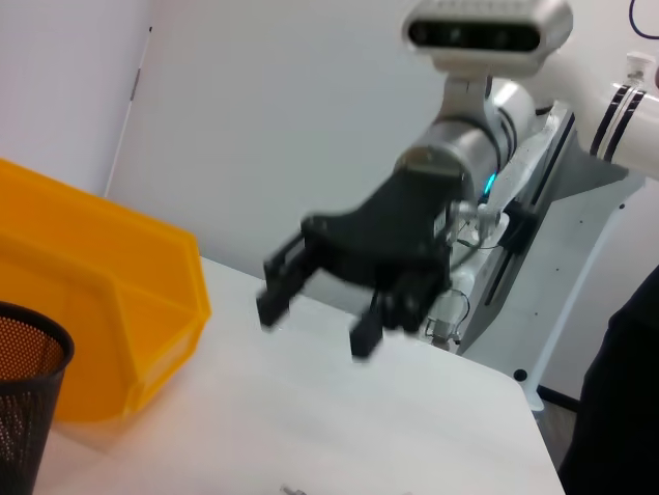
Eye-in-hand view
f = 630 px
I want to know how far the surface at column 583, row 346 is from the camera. Its depth is about 294.3 cm.
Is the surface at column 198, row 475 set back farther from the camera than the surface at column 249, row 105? no
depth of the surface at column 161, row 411 Roughly 48.8 cm from the viewpoint.
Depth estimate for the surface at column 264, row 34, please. 81.8 cm or so.
